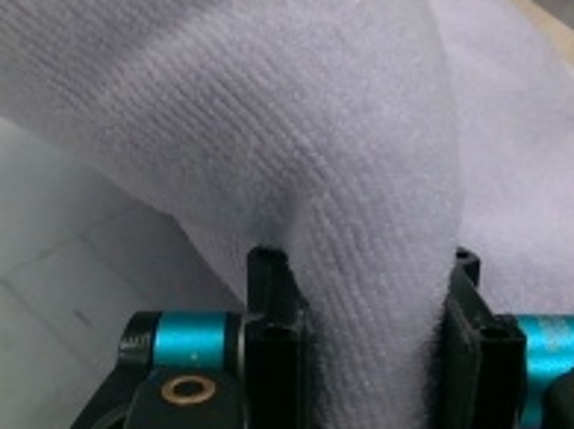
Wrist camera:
Question: Which is closer to where the photo was taken from, the point at (83,327) or the point at (387,333)?
A: the point at (387,333)
B: the point at (83,327)
Answer: A: the point at (387,333)

Question: Is the point at (236,127) further back in the scene than the point at (72,195)?
A: Yes
B: No
Answer: B: No

Question: what is distance of the point at (139,274) to the camera
A: 9.3 cm
B: 13.7 cm
Answer: B: 13.7 cm

Question: dist the point at (54,154) to the point at (72,195)?
Answer: 1.3 cm

Question: Can you tell me whether the point at (234,321) or the point at (54,154) is closer to the camera?
A: the point at (54,154)
B: the point at (234,321)
Answer: B: the point at (234,321)

Question: What's the as-the-crow-flies distance from the point at (236,127) to the point at (83,327)?
A: 2.5 cm
B: 4.0 cm
C: 6.2 cm
D: 1.6 cm
Answer: C: 6.2 cm

